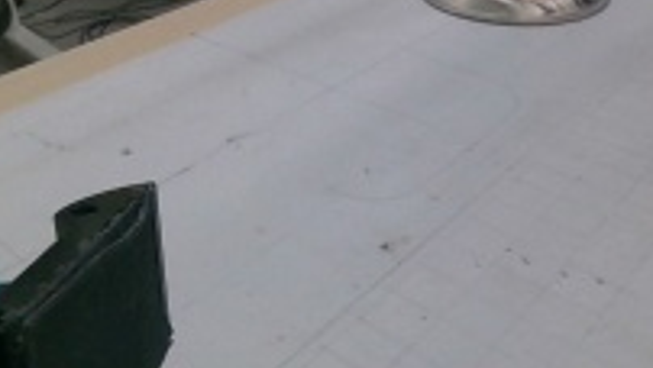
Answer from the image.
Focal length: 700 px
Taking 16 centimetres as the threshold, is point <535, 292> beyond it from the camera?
yes
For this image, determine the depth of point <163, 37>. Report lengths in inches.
About 19.5 inches from the camera.
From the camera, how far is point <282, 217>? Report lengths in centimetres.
Close to 32.4 centimetres.
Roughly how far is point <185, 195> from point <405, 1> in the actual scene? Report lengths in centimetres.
Approximately 27.8 centimetres.
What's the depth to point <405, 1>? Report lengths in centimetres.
Depth: 54.0 centimetres.
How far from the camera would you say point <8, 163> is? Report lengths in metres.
Maybe 0.370 metres.
